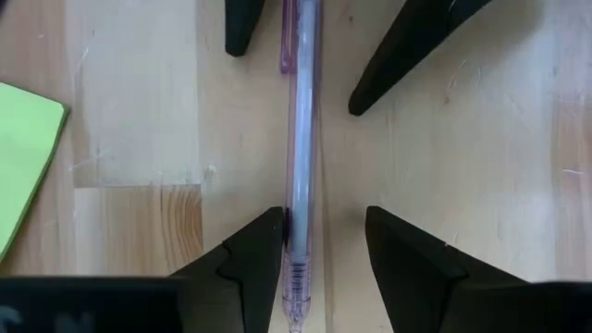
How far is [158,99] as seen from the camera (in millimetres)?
107

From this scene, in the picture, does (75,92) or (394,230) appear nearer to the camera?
(394,230)

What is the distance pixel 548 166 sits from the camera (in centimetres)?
10.9

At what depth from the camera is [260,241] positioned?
0.078 metres

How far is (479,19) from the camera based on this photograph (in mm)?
106

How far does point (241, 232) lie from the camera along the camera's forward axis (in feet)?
0.270

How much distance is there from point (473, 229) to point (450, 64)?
6.1 cm

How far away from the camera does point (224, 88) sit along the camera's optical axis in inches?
4.28

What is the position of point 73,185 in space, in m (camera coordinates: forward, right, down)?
(0.107, -0.081, 0.006)

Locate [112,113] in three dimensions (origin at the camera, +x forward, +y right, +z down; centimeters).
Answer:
(10.7, -6.7, -2.0)

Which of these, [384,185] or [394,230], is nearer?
[394,230]

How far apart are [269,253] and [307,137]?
1.78 inches

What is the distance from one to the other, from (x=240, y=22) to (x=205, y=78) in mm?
24

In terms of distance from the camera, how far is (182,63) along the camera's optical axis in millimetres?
107

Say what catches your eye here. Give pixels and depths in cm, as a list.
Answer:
- purple pen (301, 166): 10.9 cm

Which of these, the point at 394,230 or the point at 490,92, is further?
the point at 490,92

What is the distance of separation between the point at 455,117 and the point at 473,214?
0.036m

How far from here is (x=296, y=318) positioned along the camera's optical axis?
11.2 centimetres
